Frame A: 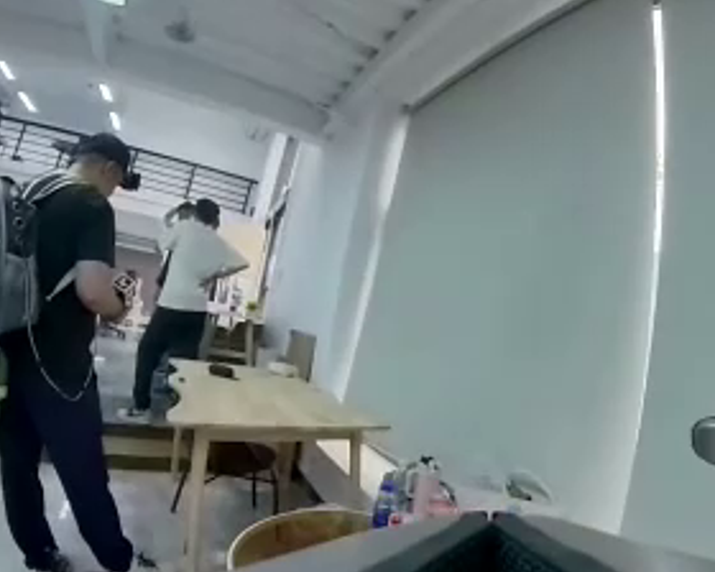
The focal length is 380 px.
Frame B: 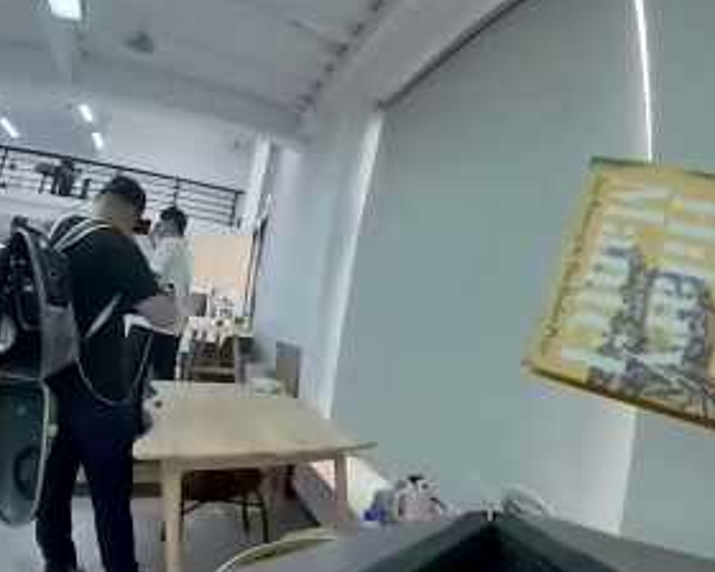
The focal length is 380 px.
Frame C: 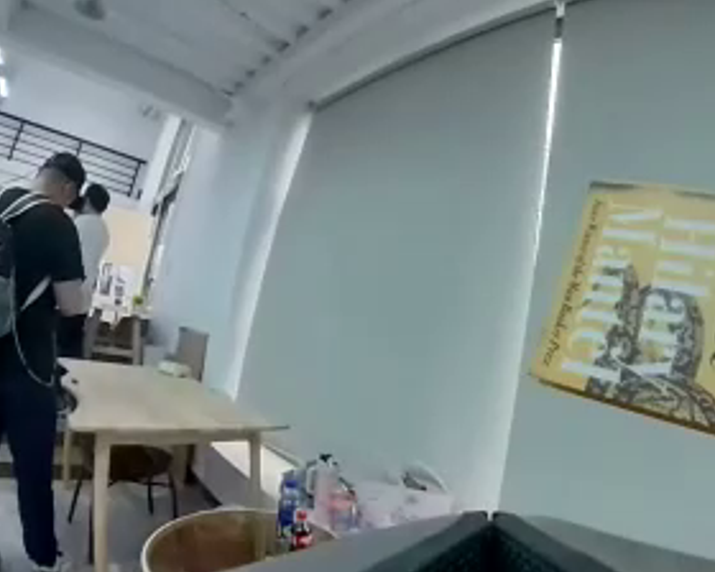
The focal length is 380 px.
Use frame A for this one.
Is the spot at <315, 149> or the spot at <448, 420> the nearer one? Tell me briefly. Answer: Going with the spot at <448, 420>.
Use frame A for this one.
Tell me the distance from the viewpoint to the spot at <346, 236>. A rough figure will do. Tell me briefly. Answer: Roughly 2.4 meters from the viewpoint.
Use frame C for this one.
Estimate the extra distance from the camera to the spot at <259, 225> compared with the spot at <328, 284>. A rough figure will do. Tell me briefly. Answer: About 0.5 meters further away.
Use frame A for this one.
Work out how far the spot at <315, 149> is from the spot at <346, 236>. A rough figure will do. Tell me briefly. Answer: Straight line: 1.8 meters.
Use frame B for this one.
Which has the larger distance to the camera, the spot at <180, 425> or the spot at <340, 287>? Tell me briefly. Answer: the spot at <340, 287>
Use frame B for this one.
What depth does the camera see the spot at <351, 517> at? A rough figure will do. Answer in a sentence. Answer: I'd say 1.4 meters.
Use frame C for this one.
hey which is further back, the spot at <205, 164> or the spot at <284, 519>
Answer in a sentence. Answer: The spot at <205, 164> is further away.
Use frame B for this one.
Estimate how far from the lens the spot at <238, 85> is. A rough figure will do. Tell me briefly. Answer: Roughly 3.0 meters.
